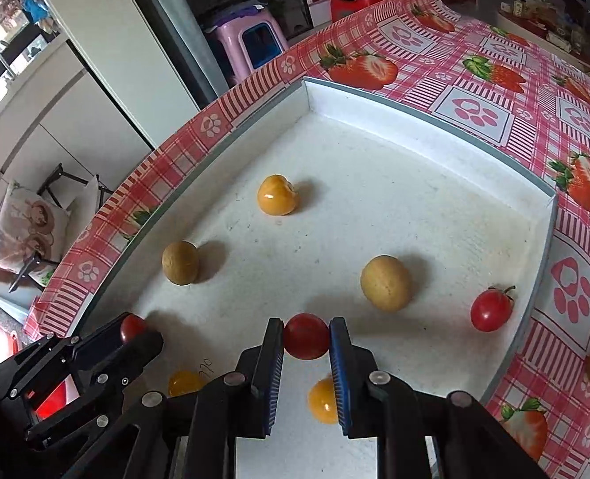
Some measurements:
The picture puts the red tomato @ (306, 336) at a depth of 11.3 cm.
The depth of the surface at (402, 236) is 15.2 cm.
The scene depth at the surface at (444, 151) is 16.0 cm.
The range from the camera to the surface at (533, 214) is 12.8 cm.
